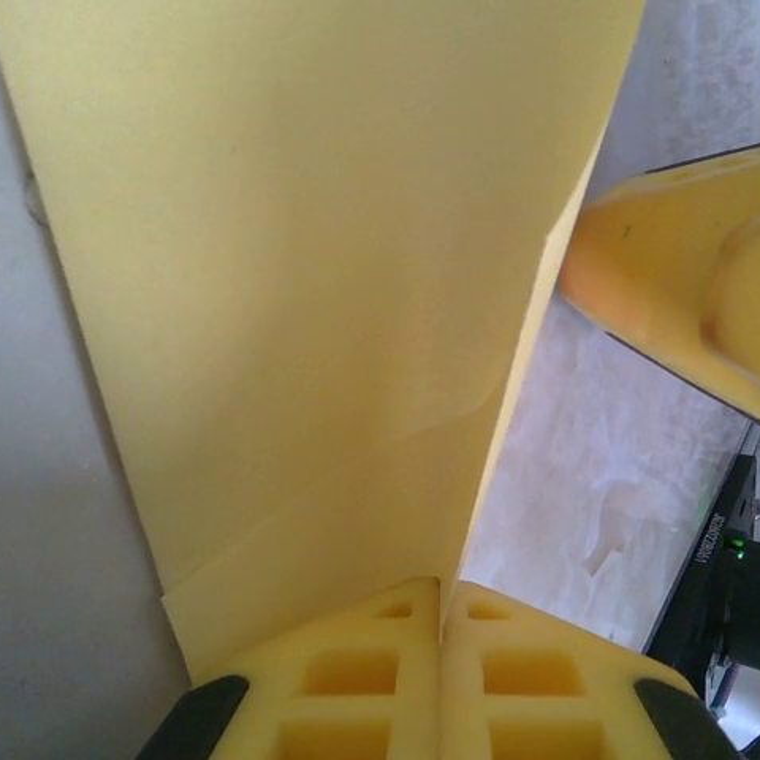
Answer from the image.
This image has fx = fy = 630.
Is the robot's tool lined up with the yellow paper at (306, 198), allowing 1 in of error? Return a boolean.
false

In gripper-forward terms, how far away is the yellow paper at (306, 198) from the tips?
approximately 20 mm

